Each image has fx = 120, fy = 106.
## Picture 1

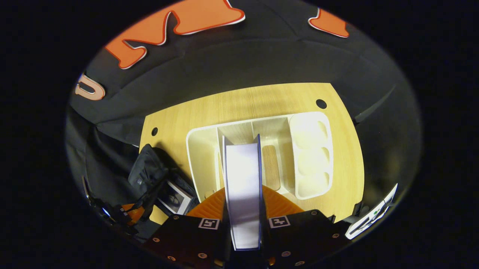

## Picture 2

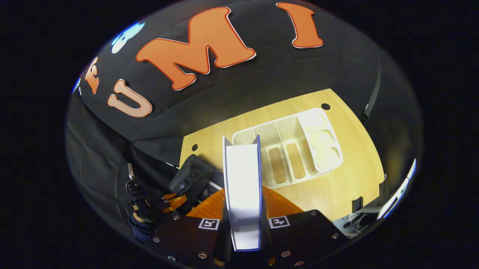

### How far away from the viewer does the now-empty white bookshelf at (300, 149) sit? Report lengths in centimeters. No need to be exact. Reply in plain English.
It's about 48 centimeters away.

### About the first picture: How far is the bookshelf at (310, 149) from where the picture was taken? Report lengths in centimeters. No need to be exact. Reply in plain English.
I'd estimate 23 centimeters.

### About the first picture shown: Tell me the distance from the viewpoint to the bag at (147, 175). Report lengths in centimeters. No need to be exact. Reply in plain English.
The camera is 36 centimeters from the bag at (147, 175).

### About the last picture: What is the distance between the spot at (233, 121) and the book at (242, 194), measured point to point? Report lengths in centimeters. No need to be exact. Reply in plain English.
Around 66 centimeters, point to point.

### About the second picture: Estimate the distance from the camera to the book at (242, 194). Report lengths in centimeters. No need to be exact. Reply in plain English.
I'd say 11 centimeters.

